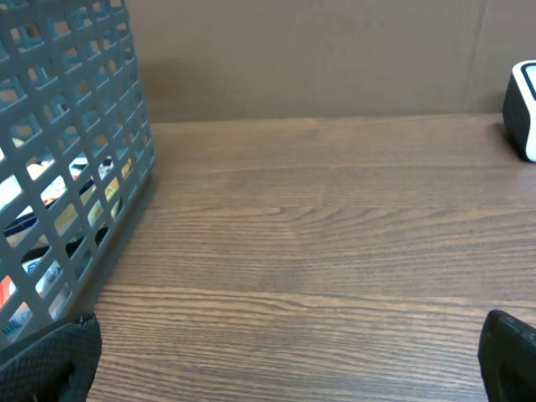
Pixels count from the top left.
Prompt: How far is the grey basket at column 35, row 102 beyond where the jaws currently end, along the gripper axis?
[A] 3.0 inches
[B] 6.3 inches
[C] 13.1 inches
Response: B

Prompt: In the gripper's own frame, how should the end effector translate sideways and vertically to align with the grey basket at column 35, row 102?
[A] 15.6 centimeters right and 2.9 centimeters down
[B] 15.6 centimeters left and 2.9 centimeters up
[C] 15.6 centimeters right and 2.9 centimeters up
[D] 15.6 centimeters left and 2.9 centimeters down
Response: B

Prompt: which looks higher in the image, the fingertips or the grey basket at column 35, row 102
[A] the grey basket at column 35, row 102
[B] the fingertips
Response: A

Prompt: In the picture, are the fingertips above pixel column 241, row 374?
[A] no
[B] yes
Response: B

